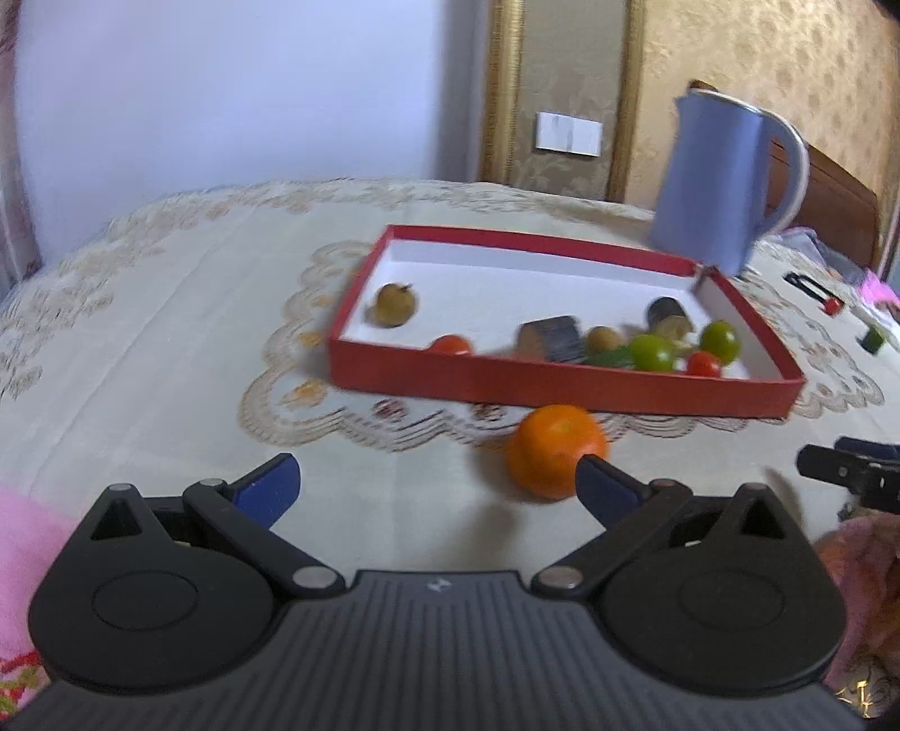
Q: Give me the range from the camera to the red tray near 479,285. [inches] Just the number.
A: 13.1
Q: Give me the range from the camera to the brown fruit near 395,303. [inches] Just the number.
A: 10.4
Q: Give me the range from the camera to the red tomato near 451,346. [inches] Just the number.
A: 8.8
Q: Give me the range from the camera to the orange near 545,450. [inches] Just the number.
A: 6.4
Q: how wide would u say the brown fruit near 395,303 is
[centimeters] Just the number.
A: 2.7
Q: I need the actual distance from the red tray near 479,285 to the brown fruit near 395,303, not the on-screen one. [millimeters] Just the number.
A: 93
